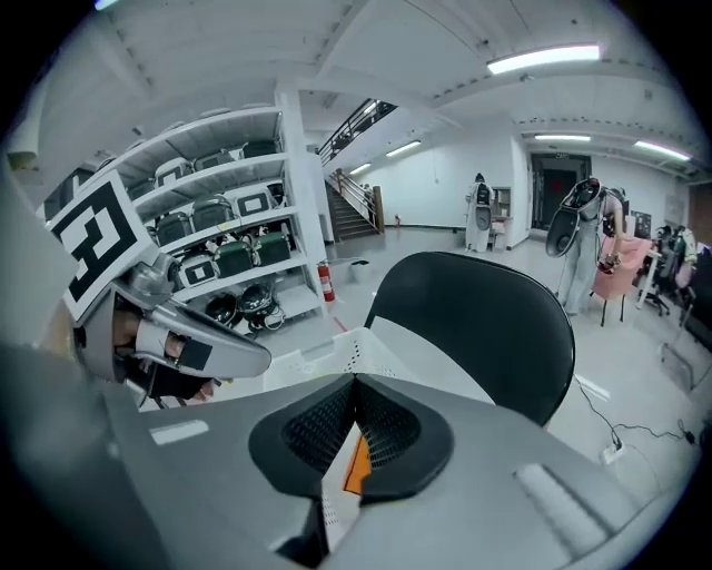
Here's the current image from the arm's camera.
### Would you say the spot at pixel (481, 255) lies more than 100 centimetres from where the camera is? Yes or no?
Yes.

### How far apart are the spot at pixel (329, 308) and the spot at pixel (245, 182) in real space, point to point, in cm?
155.6 centimetres.

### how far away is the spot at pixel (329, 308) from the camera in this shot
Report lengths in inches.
68.0 inches.

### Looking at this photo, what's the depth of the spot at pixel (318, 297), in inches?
60.0 inches.

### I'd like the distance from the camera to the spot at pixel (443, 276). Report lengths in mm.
304 millimetres.

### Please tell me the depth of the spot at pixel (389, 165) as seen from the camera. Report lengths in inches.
179.5 inches.

